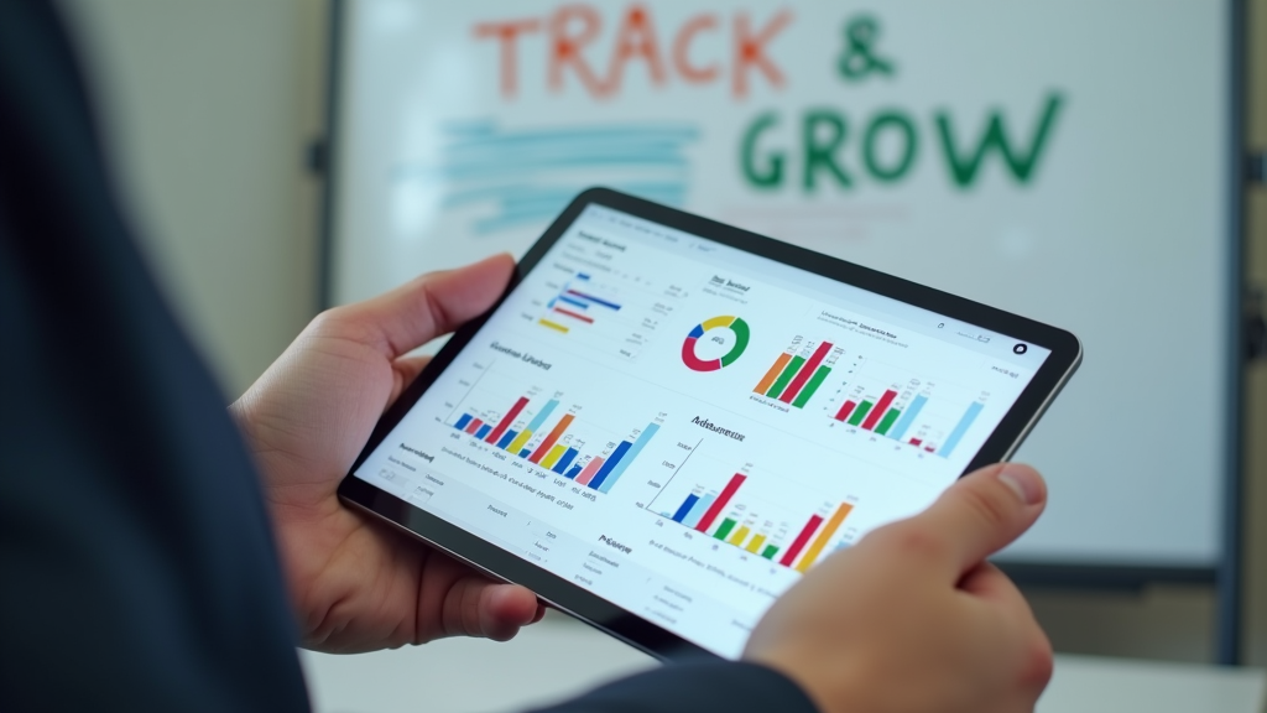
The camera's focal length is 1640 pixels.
- point 735,526 z distance from camera (m): 0.564
- distance camera to the tablet near 694,417 (m): 0.599
- nearer the camera, point 423,565 or point 67,536: point 67,536
